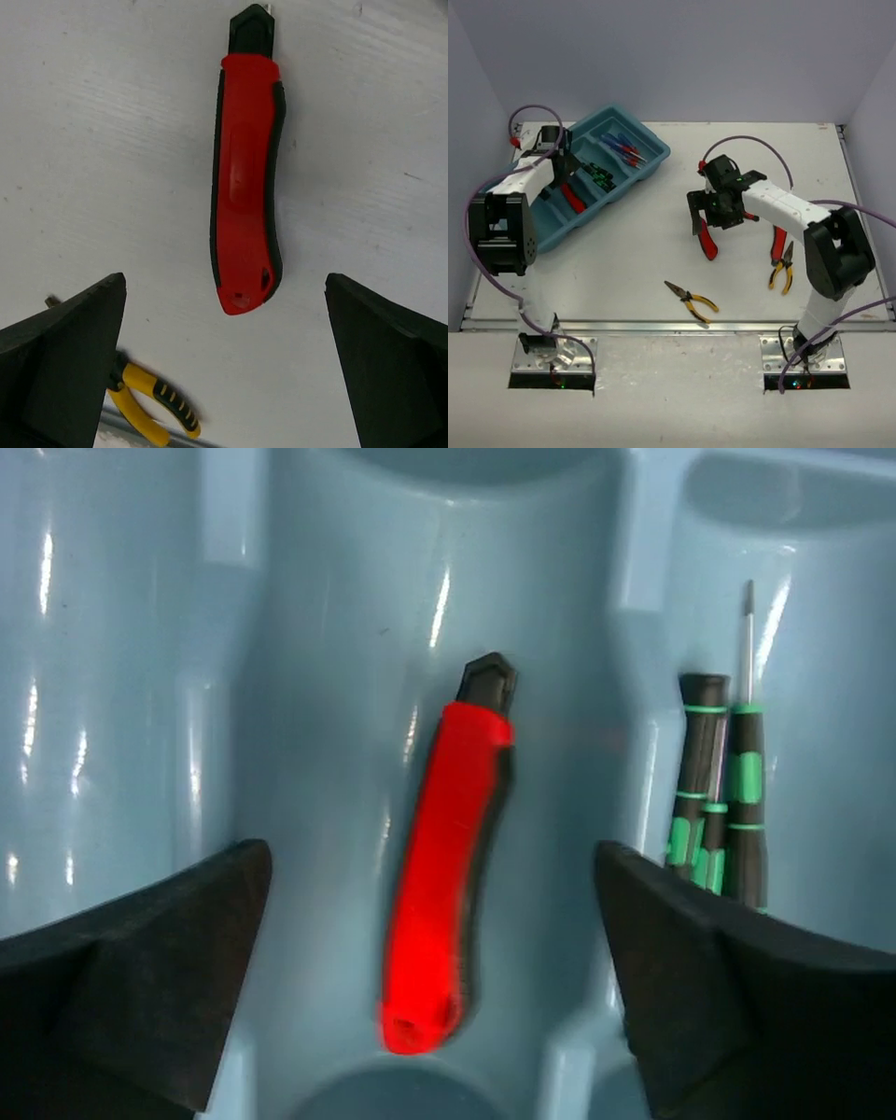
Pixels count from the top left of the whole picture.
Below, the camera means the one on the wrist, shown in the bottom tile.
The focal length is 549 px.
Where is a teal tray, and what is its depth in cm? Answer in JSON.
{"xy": [336, 658], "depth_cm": 19.4}
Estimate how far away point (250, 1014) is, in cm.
17.4
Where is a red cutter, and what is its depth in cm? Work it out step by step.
Position in the image: (456, 812)
Endpoints: (415, 1054), (483, 656)
Size in pixels = sqrt((483 - 415)**2 + (1054 - 656)**2) = 404 px
True size ~ 15.8 cm
Depth = focal length * true size / size in pixels = 549 * 15.8 / 404 = 21.5 cm
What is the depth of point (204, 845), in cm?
13.7
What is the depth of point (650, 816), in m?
0.166
